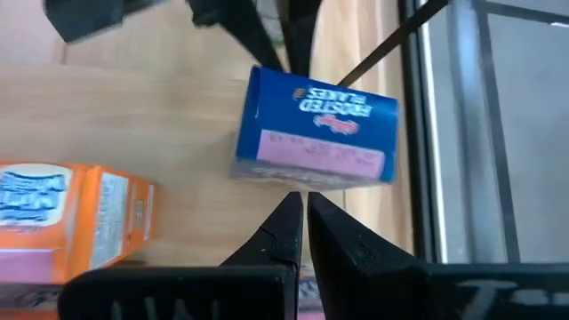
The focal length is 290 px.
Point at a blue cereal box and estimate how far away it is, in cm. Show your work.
Pixel: (316, 139)
Edges: (242, 121), (396, 148)
Apparent size = √((396 - 242)² + (148 - 121)²) = 156 px
Physical size ≈ 7.0 cm
Distance from the camera = focal length × physical size / apparent size = 290 × 7.0 / 156 = 13.0 cm
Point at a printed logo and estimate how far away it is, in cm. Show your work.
Pixel: (347, 128)
Edges: (314, 118), (357, 130)
Apparent size = √((357 - 314)² + (130 - 118)²) = 45 px
Physical size ≈ 2.0 cm
Distance from the camera = focal length × physical size / apparent size = 290 × 2.0 / 45 = 12.9 cm
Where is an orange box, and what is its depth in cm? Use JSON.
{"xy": [77, 208], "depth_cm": 10.1}
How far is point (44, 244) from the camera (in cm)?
9.6
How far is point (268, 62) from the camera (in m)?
0.157
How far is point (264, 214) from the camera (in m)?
0.237
